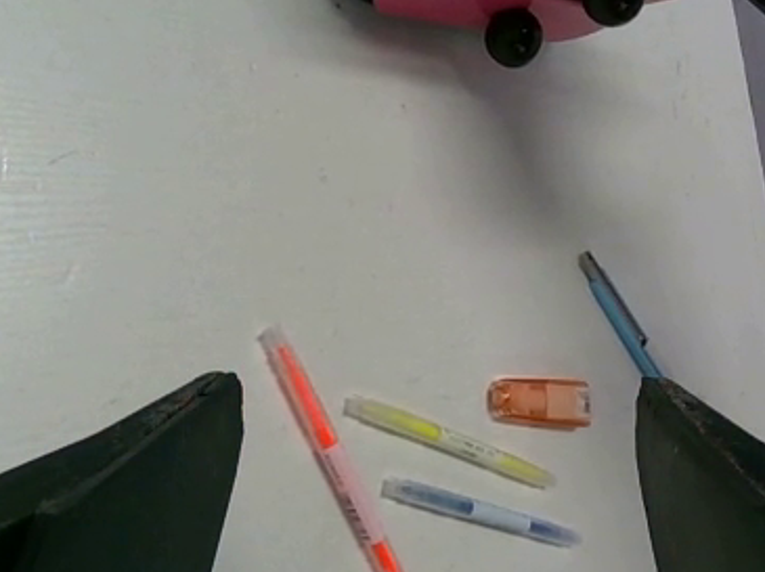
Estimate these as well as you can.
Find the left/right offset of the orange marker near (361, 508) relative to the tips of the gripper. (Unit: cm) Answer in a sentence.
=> I'd say 3.8 cm to the left.
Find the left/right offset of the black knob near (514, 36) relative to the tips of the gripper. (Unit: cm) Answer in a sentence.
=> I'd say 2.9 cm to the right.
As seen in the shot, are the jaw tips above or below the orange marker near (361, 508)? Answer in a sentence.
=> In the shot, the jaw tips are above the orange marker near (361, 508).
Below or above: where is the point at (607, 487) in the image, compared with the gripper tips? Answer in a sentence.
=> The point at (607, 487) appears below the gripper tips in the image.
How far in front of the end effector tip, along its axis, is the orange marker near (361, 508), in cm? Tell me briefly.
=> About 6.8 cm along the axis.
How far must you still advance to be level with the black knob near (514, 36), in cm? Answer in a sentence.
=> The black knob near (514, 36) is 28.7 cm ahead.
